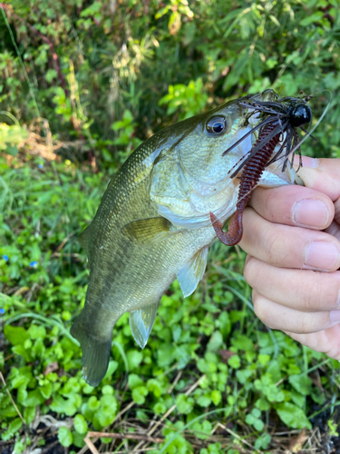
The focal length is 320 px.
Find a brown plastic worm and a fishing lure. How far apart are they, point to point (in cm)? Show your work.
Brown plastic worm: pixel (247, 186), depth ≈ 12.9 cm
Fishing lure: pixel (264, 152), depth ≈ 12.5 cm
Offset across the image ≈ 1.4 cm
Depth offset = 12.9 − 12.5 = 0.4 cm
Distance = √(offset across the image² + depth offset²) = √(1.4² + 0.4²) = 1.5 cm
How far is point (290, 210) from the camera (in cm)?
15.2
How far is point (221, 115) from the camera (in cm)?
14.4
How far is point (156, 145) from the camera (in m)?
0.168
